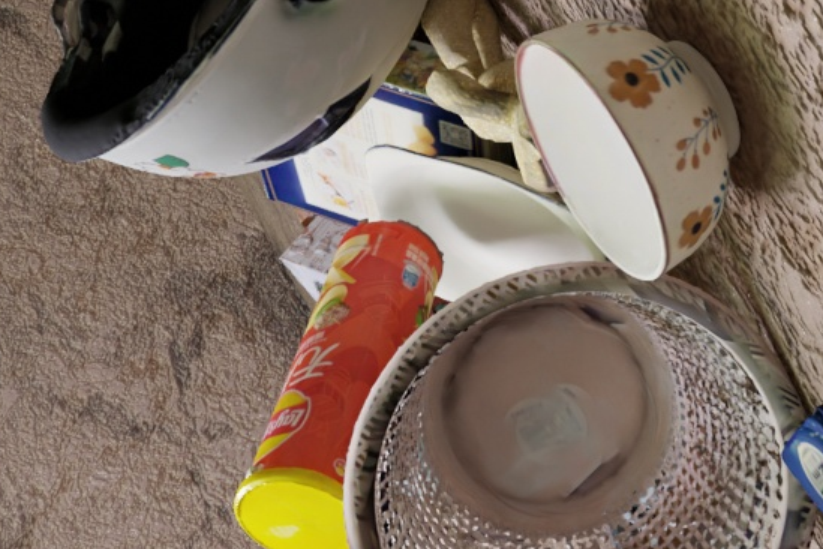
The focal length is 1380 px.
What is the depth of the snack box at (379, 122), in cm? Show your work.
Endpoints: (262, 189), (436, 62)
Physical size ~ 14.2 cm
Size in pixels = sqrt((436 - 262)**2 + (189 - 62)**2) = 215 px
Distance from the camera = focal length * physical size / size in pixels = 1380 * 14.2 / 215 = 91.1 cm
